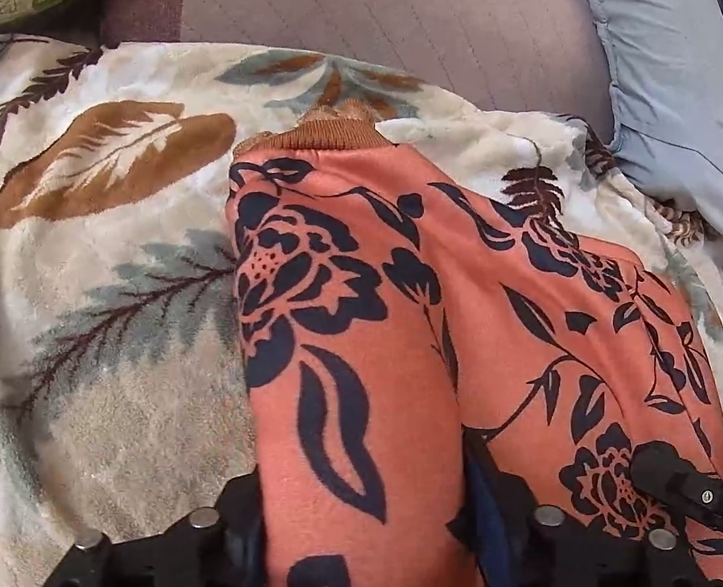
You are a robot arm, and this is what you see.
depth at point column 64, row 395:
4.7in.
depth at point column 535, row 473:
4.2in.
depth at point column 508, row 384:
4.8in.
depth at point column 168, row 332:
5.8in.
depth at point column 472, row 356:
5.0in.
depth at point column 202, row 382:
5.6in.
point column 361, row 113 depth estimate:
10.7in.
